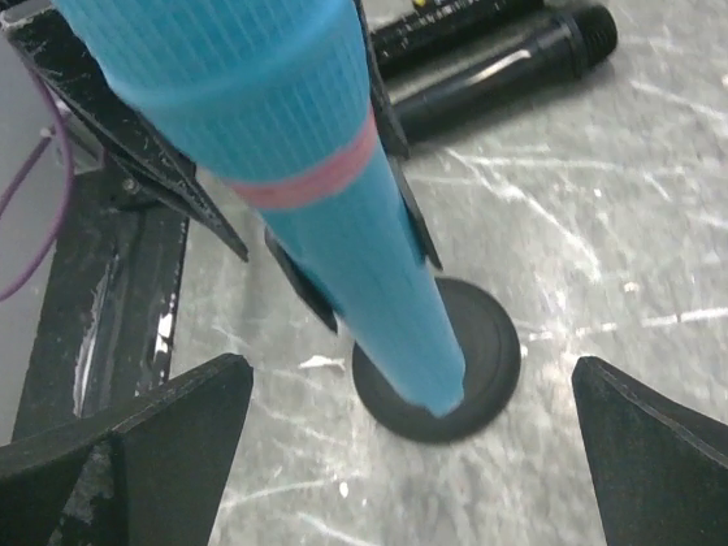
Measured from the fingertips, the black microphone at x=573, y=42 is 34.3 centimetres away.
